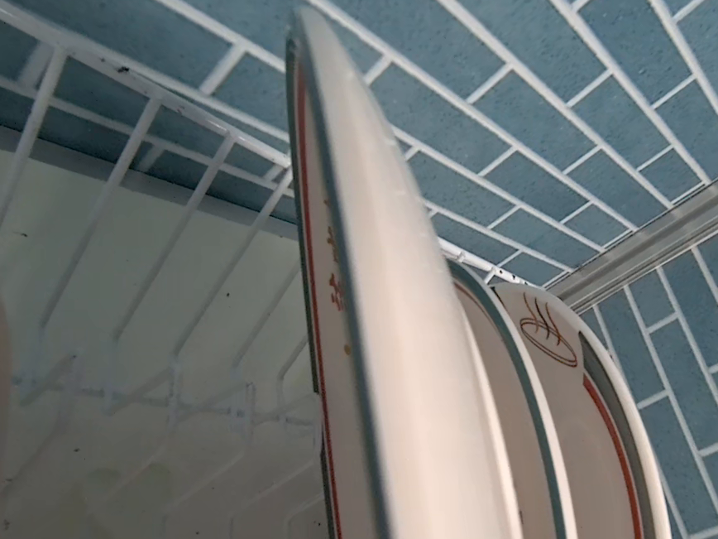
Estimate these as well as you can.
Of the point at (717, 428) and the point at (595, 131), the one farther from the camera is the point at (717, 428).
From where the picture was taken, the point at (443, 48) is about 32.3 cm away.
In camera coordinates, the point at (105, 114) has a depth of 33.5 cm.
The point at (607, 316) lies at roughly 57.5 cm from the camera.
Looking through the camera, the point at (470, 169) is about 41.5 cm away.
